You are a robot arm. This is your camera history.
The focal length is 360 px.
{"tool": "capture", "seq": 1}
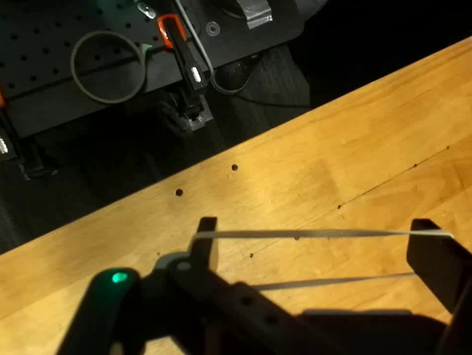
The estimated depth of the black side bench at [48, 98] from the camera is 436 mm.
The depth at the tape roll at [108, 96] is 454 mm.
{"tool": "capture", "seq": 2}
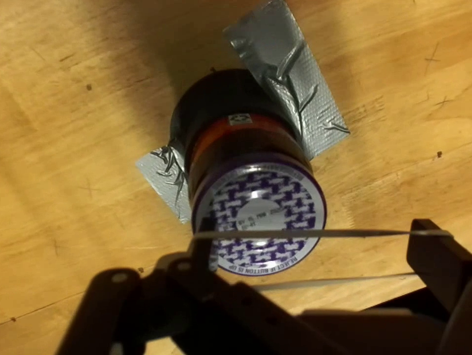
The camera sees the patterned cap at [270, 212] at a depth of 179 mm.
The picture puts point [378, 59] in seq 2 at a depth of 274 mm.
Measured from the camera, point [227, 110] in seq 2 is 222 mm away.
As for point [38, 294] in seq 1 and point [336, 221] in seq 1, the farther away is point [336, 221] in seq 1.
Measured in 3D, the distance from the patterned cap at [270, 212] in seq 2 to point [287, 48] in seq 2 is 144 mm.
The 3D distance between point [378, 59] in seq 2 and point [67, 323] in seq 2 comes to 370 mm.
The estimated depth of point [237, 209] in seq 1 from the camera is 486 mm.
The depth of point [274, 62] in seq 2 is 270 mm.
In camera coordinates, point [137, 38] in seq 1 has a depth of 457 mm.
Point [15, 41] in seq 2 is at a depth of 253 mm.
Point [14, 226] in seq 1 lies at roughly 1097 mm from the camera.
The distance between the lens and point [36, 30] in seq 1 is 433 mm.
